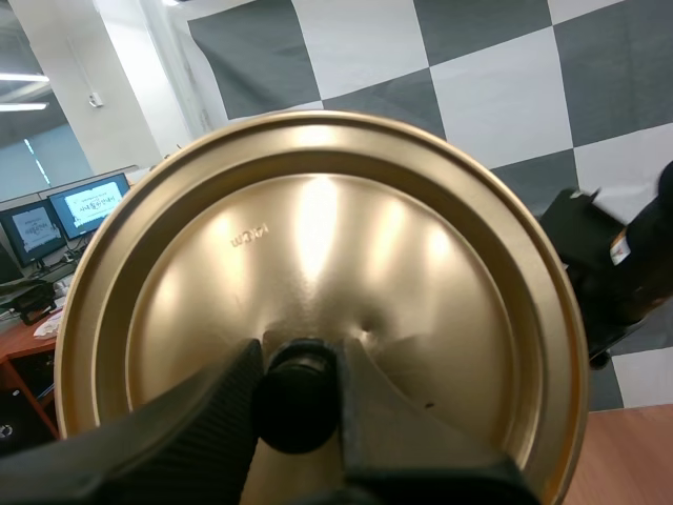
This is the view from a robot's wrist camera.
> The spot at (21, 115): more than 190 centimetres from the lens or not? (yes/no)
yes
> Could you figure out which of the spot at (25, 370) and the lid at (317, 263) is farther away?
The more distant is the spot at (25, 370).
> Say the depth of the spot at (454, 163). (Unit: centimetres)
Its depth is about 14.3 centimetres.
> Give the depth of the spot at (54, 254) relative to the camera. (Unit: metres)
The camera is 2.817 metres from the spot at (54, 254).
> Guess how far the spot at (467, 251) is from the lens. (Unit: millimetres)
145 millimetres from the camera.
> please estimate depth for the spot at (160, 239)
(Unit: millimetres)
149 millimetres from the camera.
